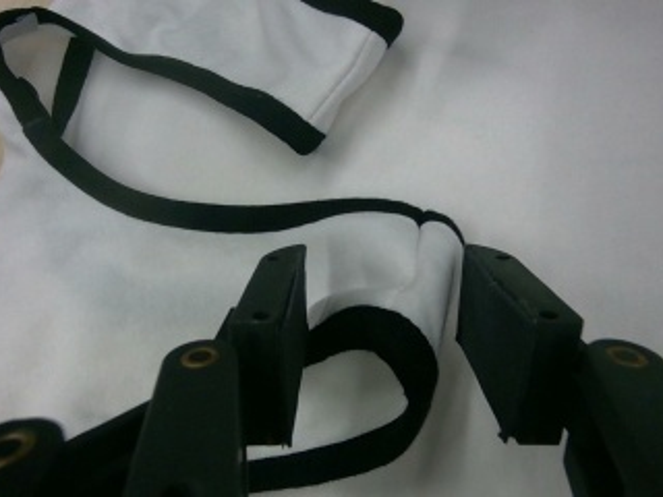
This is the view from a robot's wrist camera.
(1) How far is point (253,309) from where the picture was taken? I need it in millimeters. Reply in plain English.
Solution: 74 mm from the camera.
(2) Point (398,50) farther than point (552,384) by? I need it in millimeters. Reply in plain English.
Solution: 83 mm behind.
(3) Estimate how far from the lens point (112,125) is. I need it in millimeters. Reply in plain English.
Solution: The camera is 176 mm from point (112,125).
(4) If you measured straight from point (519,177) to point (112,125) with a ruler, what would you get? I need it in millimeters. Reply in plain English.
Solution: Roughly 150 mm.
